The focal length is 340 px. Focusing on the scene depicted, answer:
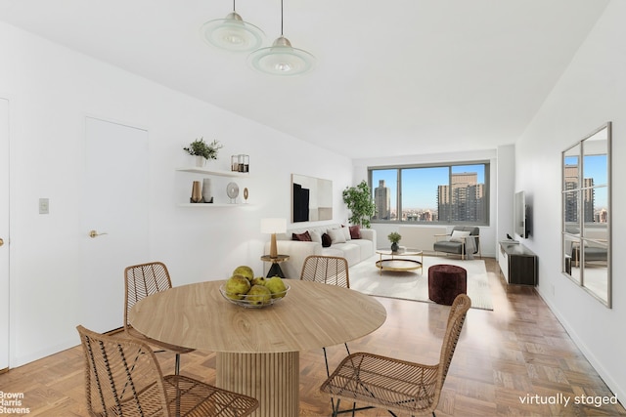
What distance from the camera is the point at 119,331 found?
3.38 metres

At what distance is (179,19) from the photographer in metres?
2.51

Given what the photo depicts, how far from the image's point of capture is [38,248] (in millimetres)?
2809

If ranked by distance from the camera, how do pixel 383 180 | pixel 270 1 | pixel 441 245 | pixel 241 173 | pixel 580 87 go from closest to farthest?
pixel 270 1 < pixel 580 87 < pixel 241 173 < pixel 441 245 < pixel 383 180

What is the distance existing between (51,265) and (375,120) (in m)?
4.43

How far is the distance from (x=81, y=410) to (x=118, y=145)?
2.32 m

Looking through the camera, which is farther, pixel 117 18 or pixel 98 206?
pixel 98 206

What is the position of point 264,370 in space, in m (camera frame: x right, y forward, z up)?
(-0.22, 1.56, -0.74)

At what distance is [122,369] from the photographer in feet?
3.57

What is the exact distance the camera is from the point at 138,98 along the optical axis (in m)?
3.56

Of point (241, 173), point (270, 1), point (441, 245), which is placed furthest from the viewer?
point (441, 245)

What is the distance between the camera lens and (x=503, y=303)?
434 cm

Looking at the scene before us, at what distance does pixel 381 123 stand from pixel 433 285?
267cm

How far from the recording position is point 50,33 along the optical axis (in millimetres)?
2750

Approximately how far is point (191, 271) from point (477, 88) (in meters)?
4.02

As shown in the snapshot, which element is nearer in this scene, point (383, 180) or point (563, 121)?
point (563, 121)

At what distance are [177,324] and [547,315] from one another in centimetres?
407

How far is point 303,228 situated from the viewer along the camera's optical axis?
22.6 ft

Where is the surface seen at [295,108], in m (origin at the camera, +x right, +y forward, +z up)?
(-0.24, 4.73, 1.38)

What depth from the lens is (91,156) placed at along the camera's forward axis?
316cm

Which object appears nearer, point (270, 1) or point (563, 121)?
point (270, 1)

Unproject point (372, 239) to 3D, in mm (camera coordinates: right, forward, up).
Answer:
(1443, 8312, -763)

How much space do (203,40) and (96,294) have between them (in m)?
2.64
